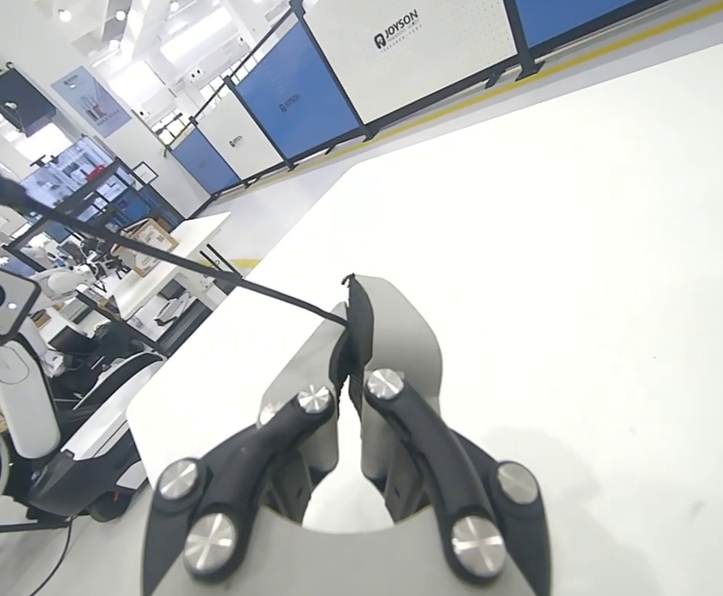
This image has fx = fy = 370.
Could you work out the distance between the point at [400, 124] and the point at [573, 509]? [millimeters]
Best guess: 2974 mm.
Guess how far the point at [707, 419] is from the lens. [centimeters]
Approximately 14.6 cm.
